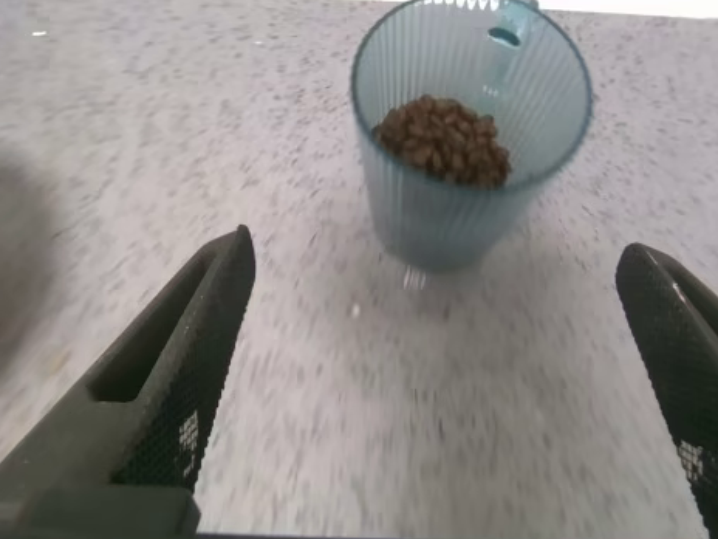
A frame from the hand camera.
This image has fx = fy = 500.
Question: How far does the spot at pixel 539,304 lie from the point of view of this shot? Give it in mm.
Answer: 255mm

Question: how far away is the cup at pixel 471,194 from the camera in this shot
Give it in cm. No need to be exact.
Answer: 16cm

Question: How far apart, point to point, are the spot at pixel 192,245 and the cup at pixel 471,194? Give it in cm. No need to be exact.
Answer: 16cm

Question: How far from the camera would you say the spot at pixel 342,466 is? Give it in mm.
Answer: 234mm

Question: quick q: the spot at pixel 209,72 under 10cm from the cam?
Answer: No

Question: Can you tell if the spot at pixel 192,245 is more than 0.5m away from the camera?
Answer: No

